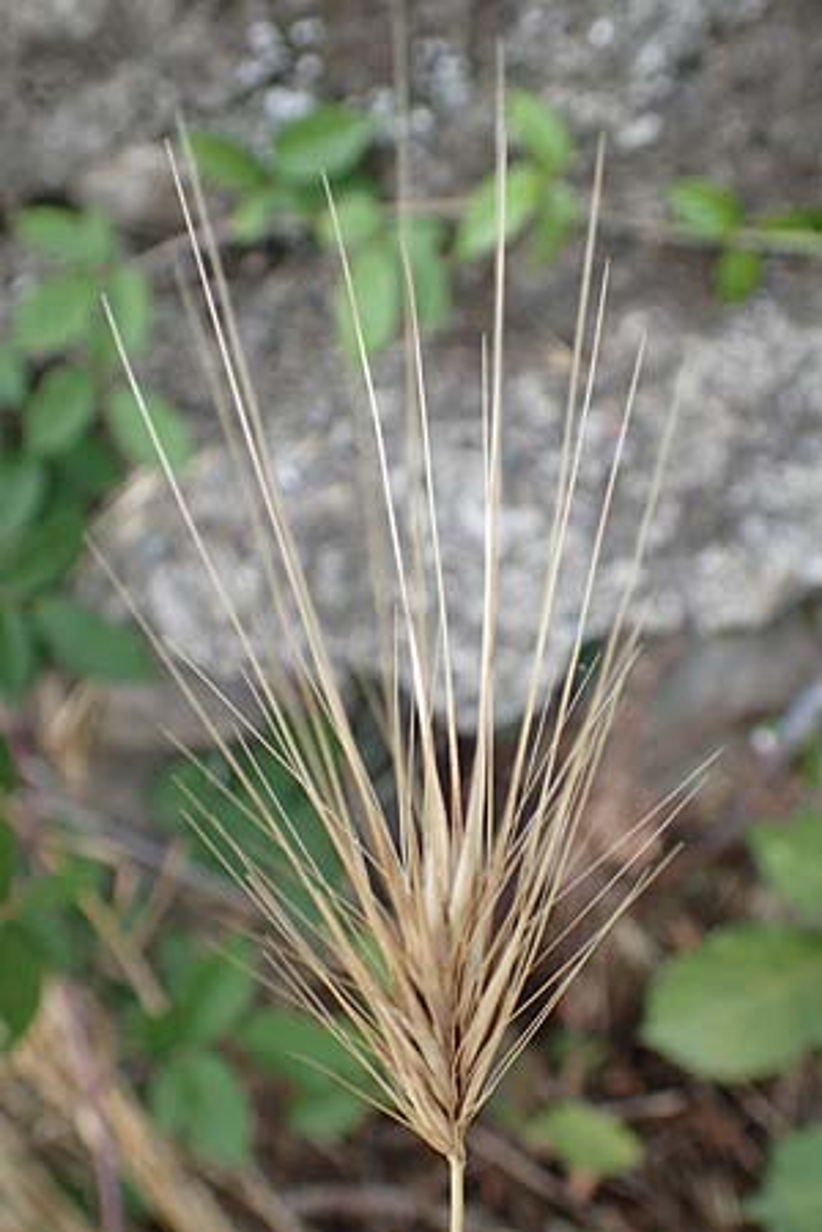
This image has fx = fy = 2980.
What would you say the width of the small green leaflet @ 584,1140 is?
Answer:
1.1 cm.
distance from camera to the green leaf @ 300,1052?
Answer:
45.0 cm.
